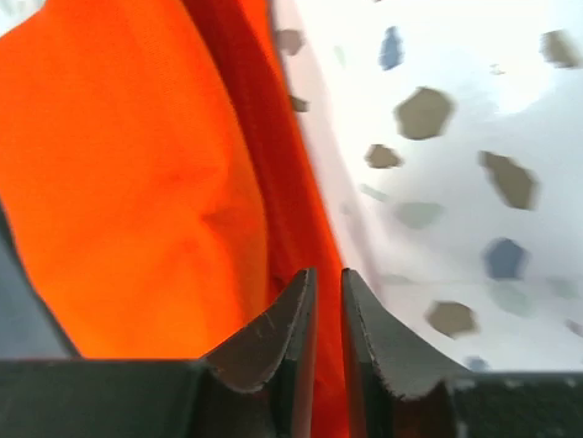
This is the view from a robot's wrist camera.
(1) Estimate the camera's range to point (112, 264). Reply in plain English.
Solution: The depth is 21.5 centimeters.
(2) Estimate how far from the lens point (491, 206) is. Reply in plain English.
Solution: Looks like 13.4 centimeters.
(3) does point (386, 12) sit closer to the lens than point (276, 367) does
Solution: no
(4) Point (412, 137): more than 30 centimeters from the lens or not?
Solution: no
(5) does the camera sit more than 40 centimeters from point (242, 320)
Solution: no
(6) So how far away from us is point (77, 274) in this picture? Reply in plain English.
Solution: I'd estimate 23.5 centimeters.
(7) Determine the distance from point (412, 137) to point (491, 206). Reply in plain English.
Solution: Straight line: 3.0 centimeters.
